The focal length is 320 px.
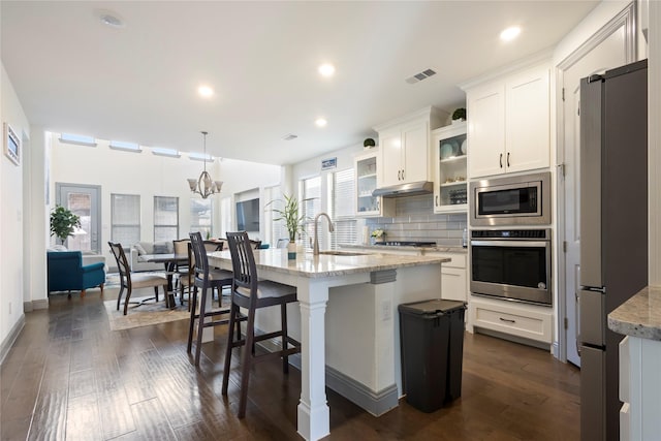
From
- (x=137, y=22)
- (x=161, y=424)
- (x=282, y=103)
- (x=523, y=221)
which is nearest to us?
(x=161, y=424)

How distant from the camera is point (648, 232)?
1067 millimetres

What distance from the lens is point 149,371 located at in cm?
247

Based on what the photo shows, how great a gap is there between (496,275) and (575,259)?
74cm

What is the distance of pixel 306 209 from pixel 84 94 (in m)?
4.26

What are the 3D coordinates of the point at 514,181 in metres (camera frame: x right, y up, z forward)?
(1.72, 0.37, 2.95)

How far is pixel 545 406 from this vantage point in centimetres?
192

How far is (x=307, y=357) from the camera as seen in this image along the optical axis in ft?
5.50

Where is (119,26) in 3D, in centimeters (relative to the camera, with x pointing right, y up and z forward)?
(-156, 143, 234)

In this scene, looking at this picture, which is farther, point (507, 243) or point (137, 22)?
point (507, 243)

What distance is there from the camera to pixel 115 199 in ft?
29.6

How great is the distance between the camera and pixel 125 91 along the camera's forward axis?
134 inches

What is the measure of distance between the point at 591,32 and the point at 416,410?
9.28ft

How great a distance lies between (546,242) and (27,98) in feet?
18.3

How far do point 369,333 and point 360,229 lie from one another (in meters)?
3.69

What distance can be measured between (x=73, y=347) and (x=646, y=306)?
13.2 feet

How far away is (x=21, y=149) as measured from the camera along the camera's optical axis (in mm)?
3701

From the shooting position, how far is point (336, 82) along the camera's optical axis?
10.8ft

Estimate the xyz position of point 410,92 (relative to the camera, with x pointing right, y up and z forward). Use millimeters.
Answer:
(895, 1433, 3547)

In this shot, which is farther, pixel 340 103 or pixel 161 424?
pixel 340 103

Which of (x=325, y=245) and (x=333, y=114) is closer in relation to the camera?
(x=333, y=114)

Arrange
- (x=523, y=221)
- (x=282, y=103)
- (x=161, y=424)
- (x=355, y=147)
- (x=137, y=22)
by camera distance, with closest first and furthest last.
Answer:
(x=161, y=424)
(x=137, y=22)
(x=523, y=221)
(x=282, y=103)
(x=355, y=147)

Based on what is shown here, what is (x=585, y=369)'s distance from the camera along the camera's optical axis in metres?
1.31
